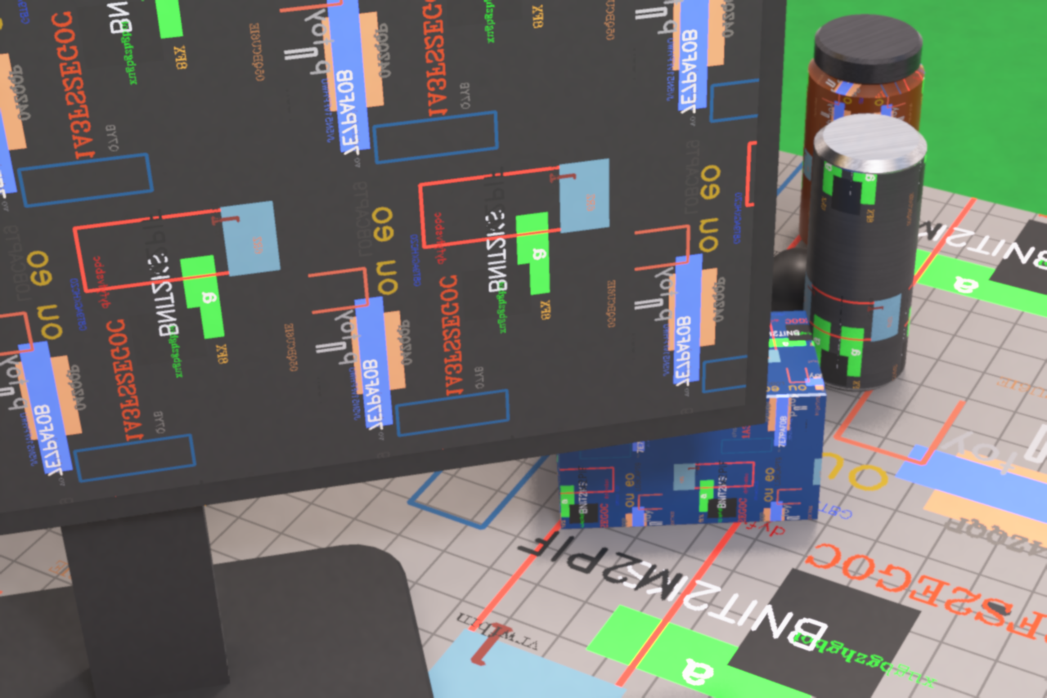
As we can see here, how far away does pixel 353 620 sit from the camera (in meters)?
0.88

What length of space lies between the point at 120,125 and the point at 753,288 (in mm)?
247

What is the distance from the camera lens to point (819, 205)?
0.97m

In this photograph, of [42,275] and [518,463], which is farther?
[518,463]

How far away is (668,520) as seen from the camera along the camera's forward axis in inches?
37.06

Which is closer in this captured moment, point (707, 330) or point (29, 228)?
point (29, 228)

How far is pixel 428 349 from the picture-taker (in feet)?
2.51

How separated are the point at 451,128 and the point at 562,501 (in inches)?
10.58

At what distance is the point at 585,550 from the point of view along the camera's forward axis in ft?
3.06

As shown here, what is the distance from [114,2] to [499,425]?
0.751 feet

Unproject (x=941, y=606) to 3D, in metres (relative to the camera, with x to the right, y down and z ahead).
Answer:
(0.184, 0.113, 0.895)

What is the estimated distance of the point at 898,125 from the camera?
0.97m

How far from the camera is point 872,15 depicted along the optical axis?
1084 millimetres

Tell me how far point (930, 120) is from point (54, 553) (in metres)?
1.90

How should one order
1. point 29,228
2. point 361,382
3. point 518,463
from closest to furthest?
point 29,228 < point 361,382 < point 518,463

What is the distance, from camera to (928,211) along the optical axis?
3.812 feet

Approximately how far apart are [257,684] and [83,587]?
89 mm

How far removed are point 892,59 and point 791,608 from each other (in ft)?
1.02

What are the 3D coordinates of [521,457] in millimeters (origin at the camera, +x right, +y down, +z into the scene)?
(-1, 43, 803)

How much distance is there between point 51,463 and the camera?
0.76m

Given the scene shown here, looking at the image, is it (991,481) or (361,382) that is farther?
(991,481)

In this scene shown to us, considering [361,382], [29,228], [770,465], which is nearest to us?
[29,228]

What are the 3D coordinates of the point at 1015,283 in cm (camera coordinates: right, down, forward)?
(26.6, -3.6, 110.0)
